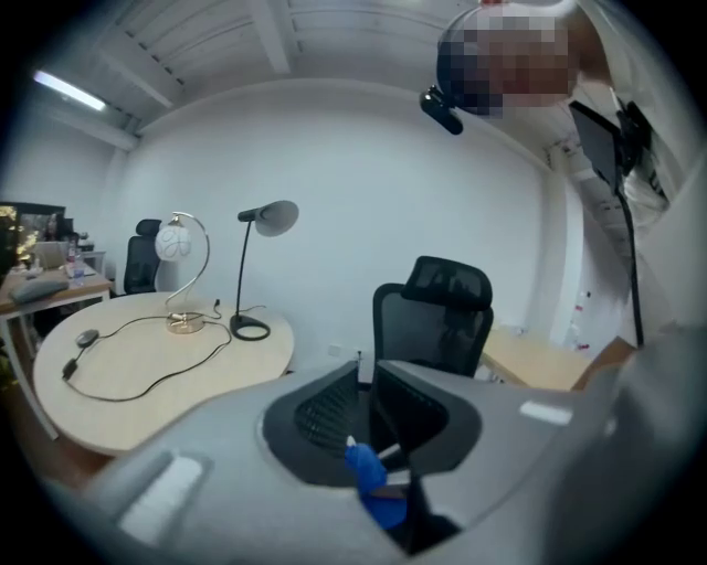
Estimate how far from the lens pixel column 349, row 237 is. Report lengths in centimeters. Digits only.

107.8

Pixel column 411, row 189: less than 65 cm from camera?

No.

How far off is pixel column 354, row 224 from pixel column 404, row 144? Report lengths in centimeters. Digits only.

77.3

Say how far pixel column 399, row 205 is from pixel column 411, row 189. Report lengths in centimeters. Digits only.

16.3

